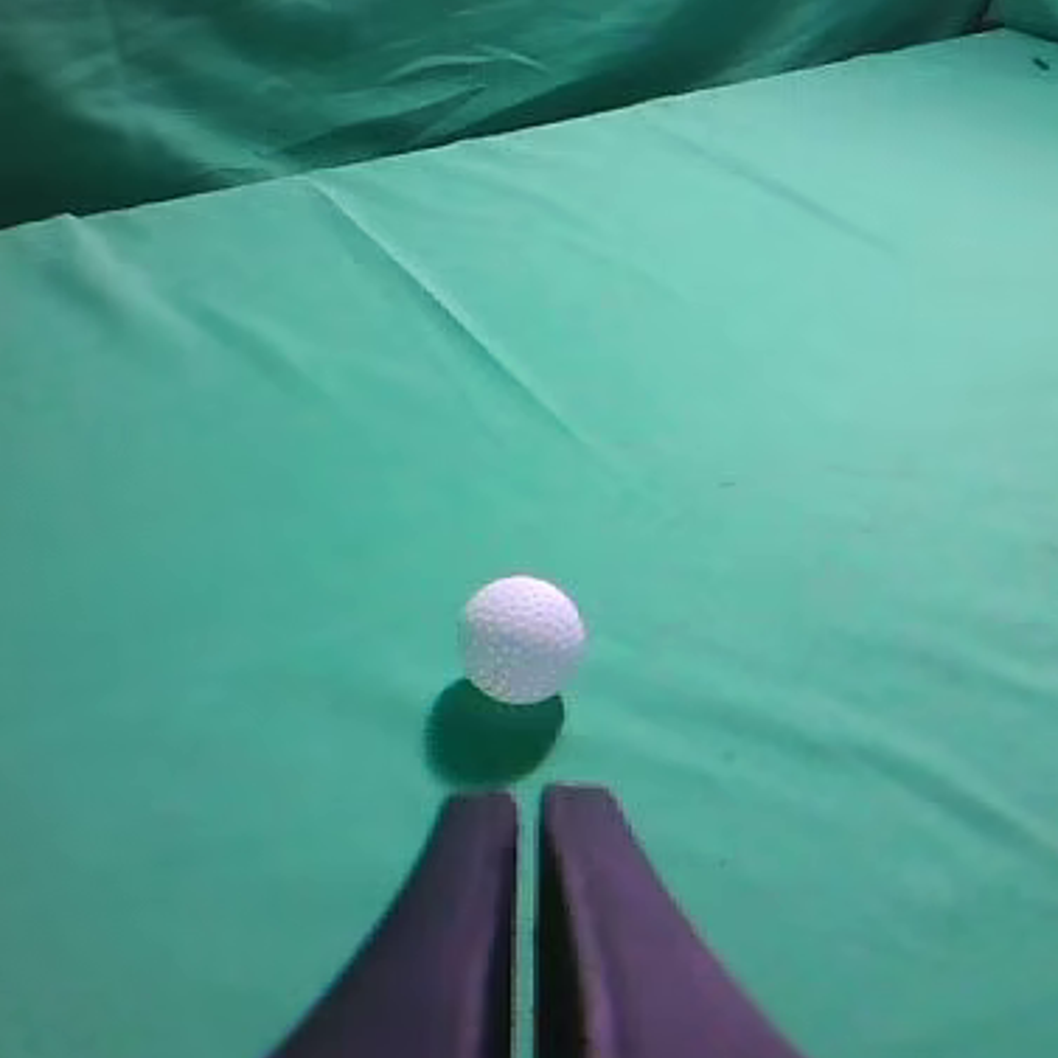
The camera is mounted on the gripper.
Question: What's the z-distance of the ball near (520, 621) from the camera, in cm?
Answer: Its depth is about 41.2 centimetres.

Question: Does the ball near (520, 621) measure less than 1.6 centimetres from side to side?
Answer: Nope.

